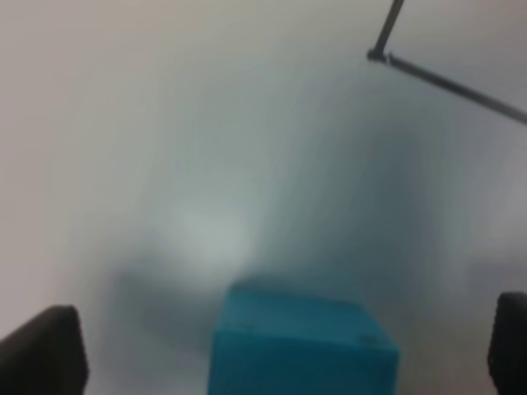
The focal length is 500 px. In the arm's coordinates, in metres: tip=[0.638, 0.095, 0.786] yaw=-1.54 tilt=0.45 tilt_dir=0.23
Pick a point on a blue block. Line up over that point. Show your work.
Blue block: at (281, 345)
Going straight down, the gripper lands at: (275, 322)
Gap right in the picture ~ 0.002 m
Gap up in the picture ~ -0.005 m
Picture right, in the arm's axes = (cos(yaw), sin(yaw)) = (cos(-1.54), sin(-1.54)) = (0.031, -1.000)
Picture up, in the arm's axes = (-sin(yaw), cos(yaw)) = (1.000, 0.031)
Move = gap right * picture right + gap up * picture up = 0.002 * (0.031, -1.000) + (-0.005) * (1.000, 0.031) = (-0.005, -0.002) m
Target = tip + move = (0.638, 0.095) + (-0.005, -0.002) = (0.633, 0.093) m
Length of the move = sqrt((-0.005)**2 + (-0.002)**2) = 0.005 m
Already lined up (within 0.02 m)? 0.005 < 0.02, so yes
